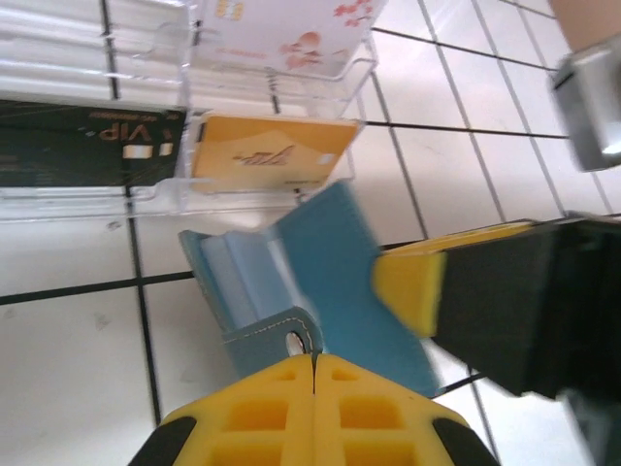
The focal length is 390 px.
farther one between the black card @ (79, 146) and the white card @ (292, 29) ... white card
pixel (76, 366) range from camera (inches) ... 7
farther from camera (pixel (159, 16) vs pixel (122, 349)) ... pixel (159, 16)
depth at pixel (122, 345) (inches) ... 7
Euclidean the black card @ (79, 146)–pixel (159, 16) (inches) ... 5
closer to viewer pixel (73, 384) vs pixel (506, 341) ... pixel (506, 341)
